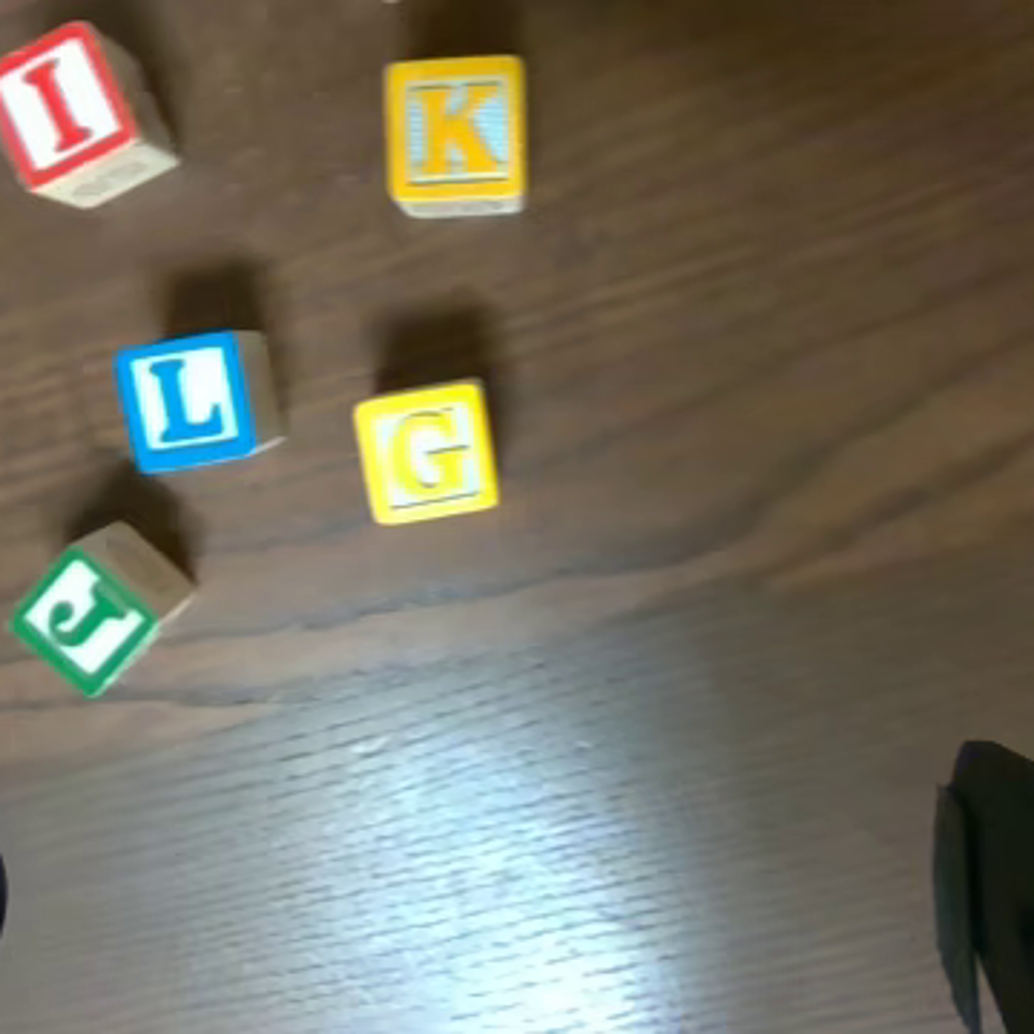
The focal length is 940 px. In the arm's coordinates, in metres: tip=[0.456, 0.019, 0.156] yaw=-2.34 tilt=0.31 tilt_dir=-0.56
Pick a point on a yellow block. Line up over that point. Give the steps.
Yellow block: pixel (423, 429)
Spot straight below the gripper: (485, 565)
Error right in the picture ~ -0.014 m
Error up in the picture ~ 0.038 m
Picture right, in the arm's axes = (cos(yaw), sin(yaw)) = (cos(-2.34), sin(-2.34)) = (-0.696, -0.718)
Picture up, in the arm's axes = (-sin(yaw), cos(yaw)) = (0.718, -0.696)
Move = error right * picture right + error up * picture up = -0.014 * (-0.696, -0.718) + 0.038 * (0.718, -0.696) = (0.037, -0.016) m
Goal = tip + move = (0.456, 0.019) + (0.037, -0.016) = (0.493, 0.003) m
Distance to move = sqrt(0.037**2 + (-0.016)**2) = 0.040 m
Lined up before the move (within 0.02 m)? 0.040 >= 0.02, so no
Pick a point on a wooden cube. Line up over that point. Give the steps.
Wooden cube: pixel (70, 104)
Spot straight below the gripper: (485, 565)
Error right in the picture ~ -0.096 m
Error up in the picture ~ 0.112 m
Picture right, in the arm's axes = (cos(yaw), sin(yaw)) = (cos(-2.34), sin(-2.34)) = (-0.696, -0.718)
Picture up, in the arm's axes = (-sin(yaw), cos(yaw)) = (0.718, -0.696)
Move = error right * picture right + error up * picture up = -0.096 * (-0.696, -0.718) + 0.112 * (0.718, -0.696) = (0.147, -0.009) m
Goal = tip + move = (0.456, 0.019) + (0.147, -0.009) = (0.603, 0.010) m
Distance to move = sqrt(0.147**2 + (-0.009)**2) = 0.147 m
Lined up before the move (within 0.02 m)? 0.147 >= 0.02, so no
